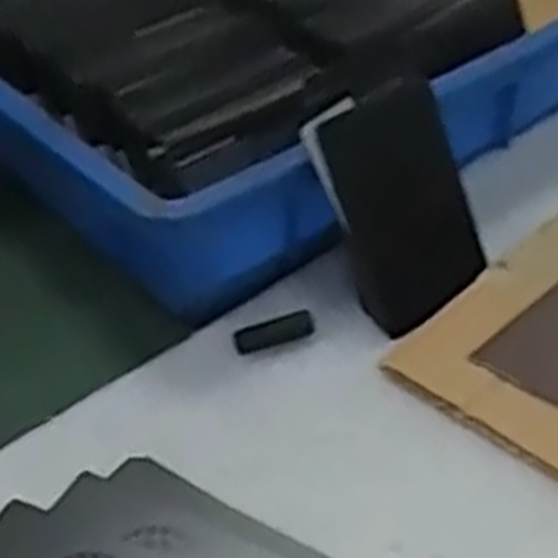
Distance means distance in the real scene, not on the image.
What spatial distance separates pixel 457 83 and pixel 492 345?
107 mm

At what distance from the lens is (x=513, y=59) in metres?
0.48

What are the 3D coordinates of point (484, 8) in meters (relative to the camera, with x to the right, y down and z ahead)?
(0.089, -0.117, 0.510)

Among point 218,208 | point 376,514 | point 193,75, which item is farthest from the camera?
point 193,75

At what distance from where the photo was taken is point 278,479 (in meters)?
0.39

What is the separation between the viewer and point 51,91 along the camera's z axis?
50.4 cm

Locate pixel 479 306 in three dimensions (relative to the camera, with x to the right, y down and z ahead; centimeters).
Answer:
(7.5, 1.0, 43.5)

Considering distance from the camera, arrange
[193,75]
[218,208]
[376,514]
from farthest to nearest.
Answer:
[193,75], [218,208], [376,514]

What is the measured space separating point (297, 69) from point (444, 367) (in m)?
0.14

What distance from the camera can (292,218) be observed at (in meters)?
0.44

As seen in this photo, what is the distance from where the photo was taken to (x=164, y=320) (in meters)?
0.43

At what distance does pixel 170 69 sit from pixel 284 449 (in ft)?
0.57

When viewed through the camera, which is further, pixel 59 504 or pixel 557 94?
pixel 557 94

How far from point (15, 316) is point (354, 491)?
0.489 feet

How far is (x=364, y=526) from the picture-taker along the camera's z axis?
1.224ft

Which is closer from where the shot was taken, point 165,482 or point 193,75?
point 165,482

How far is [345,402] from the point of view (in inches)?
16.15

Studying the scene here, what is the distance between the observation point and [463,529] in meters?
0.37

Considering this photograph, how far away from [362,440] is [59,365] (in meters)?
0.11

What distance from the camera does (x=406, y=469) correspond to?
387mm

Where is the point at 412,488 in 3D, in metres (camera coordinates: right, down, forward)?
(0.044, 0.070, 0.382)

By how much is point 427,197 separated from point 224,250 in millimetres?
81
